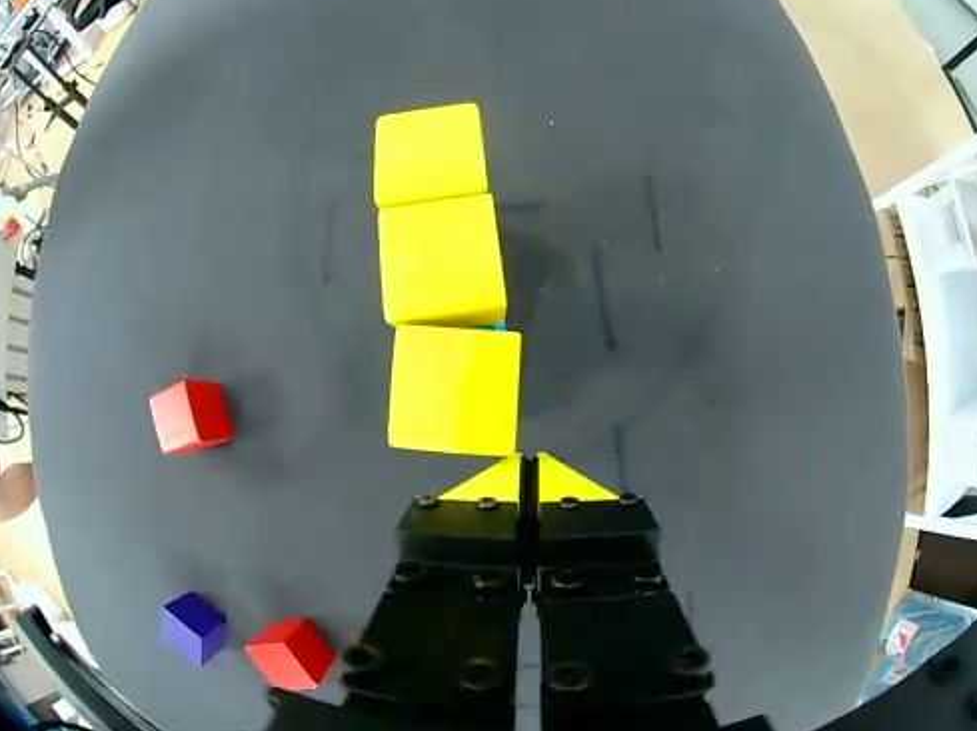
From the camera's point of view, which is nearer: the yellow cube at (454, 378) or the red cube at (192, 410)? yellow cube
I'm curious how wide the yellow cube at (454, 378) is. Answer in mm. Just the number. 31
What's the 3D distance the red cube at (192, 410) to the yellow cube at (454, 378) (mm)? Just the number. 144
